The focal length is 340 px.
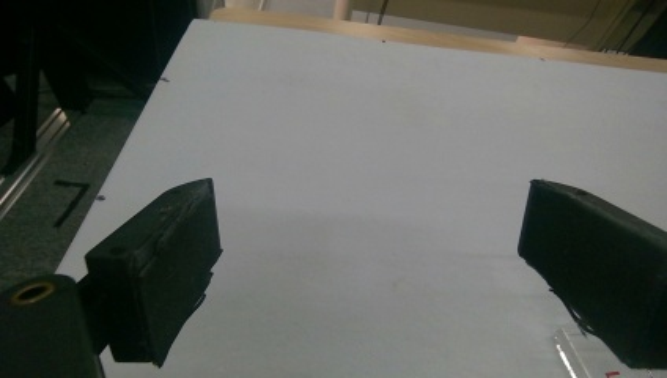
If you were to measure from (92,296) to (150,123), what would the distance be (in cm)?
19.6

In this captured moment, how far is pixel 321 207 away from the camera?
19.7 centimetres

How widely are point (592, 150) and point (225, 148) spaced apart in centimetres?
29.6

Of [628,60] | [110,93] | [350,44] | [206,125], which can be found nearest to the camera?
[206,125]

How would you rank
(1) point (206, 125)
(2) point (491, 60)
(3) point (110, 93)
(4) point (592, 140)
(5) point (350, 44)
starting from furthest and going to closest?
(3) point (110, 93), (2) point (491, 60), (5) point (350, 44), (4) point (592, 140), (1) point (206, 125)

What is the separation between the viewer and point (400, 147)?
24.8 cm

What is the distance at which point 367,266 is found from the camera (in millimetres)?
174

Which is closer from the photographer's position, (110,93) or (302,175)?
(302,175)

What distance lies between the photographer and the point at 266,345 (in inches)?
5.54

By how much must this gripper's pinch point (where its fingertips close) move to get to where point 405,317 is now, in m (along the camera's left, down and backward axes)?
(-0.024, 0.058, -0.047)

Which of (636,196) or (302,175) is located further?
(636,196)

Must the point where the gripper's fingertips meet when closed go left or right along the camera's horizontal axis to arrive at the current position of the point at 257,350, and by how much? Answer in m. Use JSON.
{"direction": "left", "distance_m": 0.041}

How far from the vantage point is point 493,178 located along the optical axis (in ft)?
0.785

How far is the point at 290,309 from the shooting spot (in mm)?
153

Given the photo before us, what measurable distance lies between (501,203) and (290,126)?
0.500 feet

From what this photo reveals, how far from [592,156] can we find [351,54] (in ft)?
0.762

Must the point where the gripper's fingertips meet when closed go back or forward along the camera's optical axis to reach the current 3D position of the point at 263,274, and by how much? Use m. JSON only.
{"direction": "forward", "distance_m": 0.051}

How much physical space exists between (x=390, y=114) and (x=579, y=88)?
0.246 metres

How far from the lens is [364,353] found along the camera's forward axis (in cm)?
14.4

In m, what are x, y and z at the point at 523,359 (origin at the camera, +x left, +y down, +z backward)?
(-0.086, 0.077, -0.152)

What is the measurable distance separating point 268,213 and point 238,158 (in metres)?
0.049

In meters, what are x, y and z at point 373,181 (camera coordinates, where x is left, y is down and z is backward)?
(-0.026, -0.005, -0.218)

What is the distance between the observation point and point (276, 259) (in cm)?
16.9

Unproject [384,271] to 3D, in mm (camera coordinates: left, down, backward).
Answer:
(-26, 42, -174)

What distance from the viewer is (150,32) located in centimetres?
112.1

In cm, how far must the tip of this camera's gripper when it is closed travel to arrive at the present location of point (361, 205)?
9.2

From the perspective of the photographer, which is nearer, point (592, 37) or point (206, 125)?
point (206, 125)
